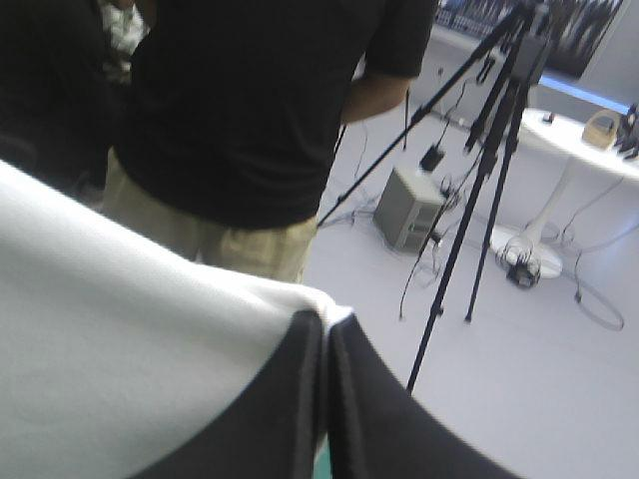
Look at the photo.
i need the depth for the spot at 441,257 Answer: 241.2 cm
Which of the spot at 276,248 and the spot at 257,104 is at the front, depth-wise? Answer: The spot at 257,104
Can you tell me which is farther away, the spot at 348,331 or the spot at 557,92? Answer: The spot at 557,92
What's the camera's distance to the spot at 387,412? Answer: 7.6 cm
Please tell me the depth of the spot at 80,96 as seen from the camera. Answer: 141.5 cm
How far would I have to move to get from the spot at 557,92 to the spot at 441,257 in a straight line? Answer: 200.1 cm
